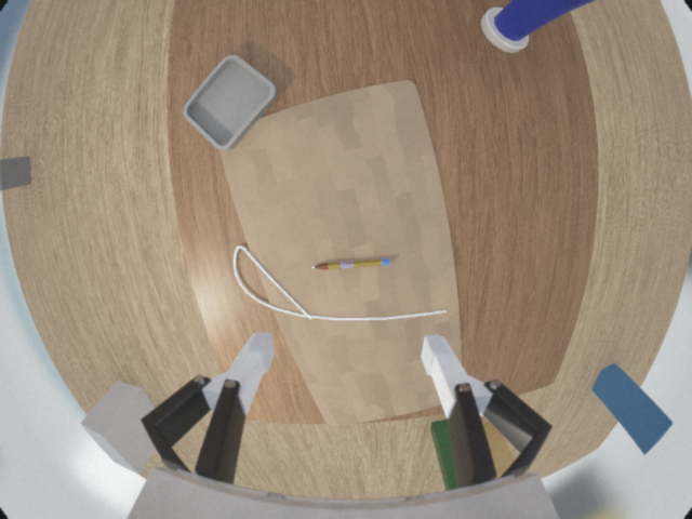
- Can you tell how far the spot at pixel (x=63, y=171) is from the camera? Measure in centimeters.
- ~117.5 cm
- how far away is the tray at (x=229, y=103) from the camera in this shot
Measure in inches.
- ~13.3 in
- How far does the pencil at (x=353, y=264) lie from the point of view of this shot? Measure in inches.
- ~16.0 in
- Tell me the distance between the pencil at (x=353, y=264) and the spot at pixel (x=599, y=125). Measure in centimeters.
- ~205.6 cm
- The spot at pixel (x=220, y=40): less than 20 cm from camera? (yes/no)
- No
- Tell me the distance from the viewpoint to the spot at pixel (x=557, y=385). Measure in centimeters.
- ~170.0 cm
